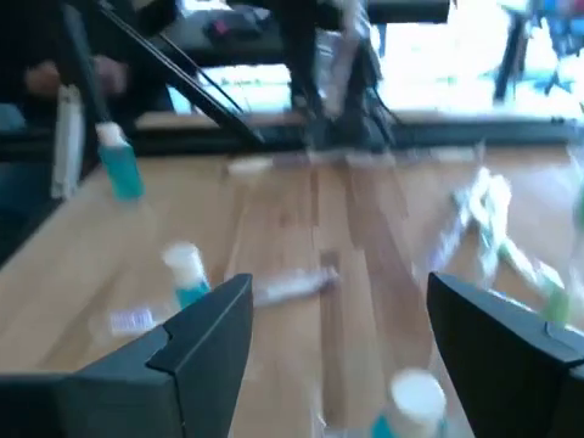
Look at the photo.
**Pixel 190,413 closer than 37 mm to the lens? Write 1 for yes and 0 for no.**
0

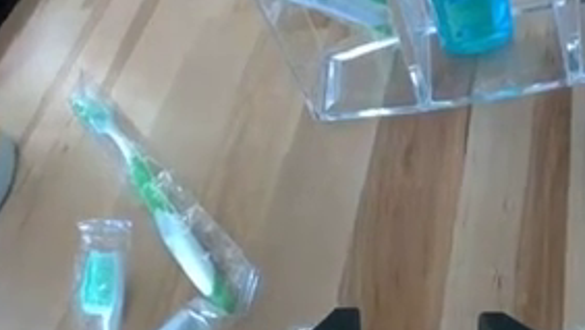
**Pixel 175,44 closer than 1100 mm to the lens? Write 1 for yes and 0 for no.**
1

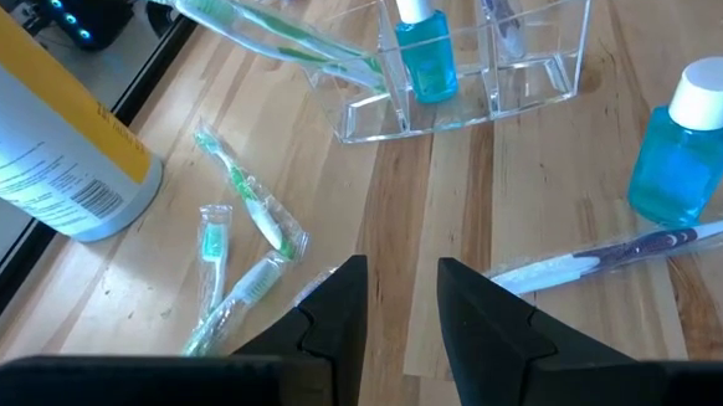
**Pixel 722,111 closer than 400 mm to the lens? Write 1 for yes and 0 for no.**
1

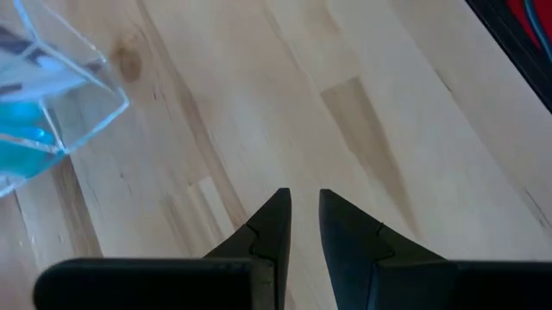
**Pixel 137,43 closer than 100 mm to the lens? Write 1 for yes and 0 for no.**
0

